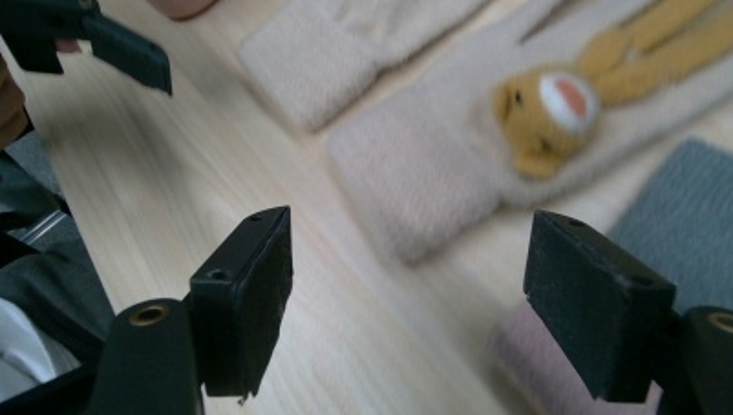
Could you estimate how far the spot at pixel 187,324 is from the camera in m? Tell me briefly.
Looks like 0.063 meters.
What's the distance to the spot at pixel 461,344 from the camera position in m? Tell me briefly.
Around 0.152 meters.
Measure the straight-line distance from the spot at pixel 452,11 to the spot at pixel 187,324. Use m. Answer in a sentence.
My estimate is 0.209 meters.
